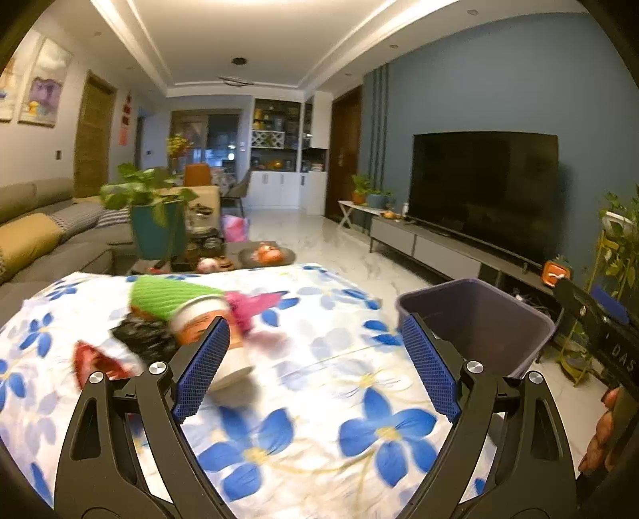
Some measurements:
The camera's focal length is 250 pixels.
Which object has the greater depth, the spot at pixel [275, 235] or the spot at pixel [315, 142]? the spot at pixel [315, 142]
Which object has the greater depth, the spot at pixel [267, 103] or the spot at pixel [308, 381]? the spot at pixel [267, 103]
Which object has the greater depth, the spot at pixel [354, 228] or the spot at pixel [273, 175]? the spot at pixel [273, 175]
